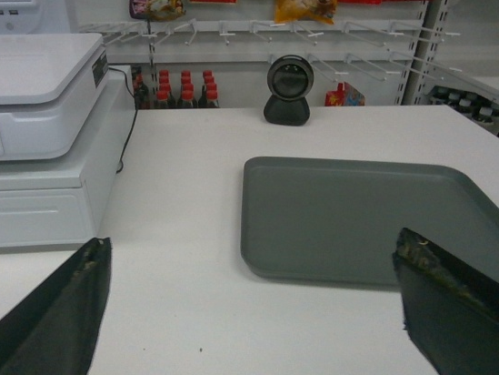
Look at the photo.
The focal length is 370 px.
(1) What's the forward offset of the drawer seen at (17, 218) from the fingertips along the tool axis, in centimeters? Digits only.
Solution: 24.0
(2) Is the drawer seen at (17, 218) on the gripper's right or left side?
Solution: left
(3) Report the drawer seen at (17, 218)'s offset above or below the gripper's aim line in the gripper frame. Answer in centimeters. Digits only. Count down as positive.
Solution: 18.6
